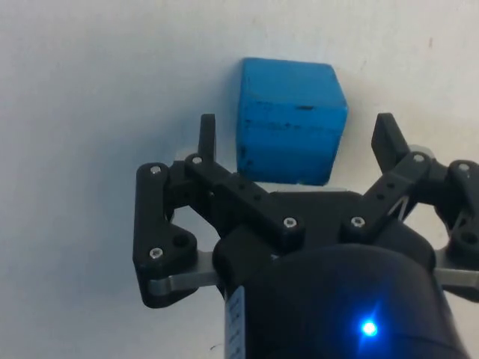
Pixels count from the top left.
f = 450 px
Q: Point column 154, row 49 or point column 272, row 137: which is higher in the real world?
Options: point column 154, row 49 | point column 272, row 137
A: point column 272, row 137
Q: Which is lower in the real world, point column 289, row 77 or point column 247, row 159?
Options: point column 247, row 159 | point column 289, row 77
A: point column 289, row 77
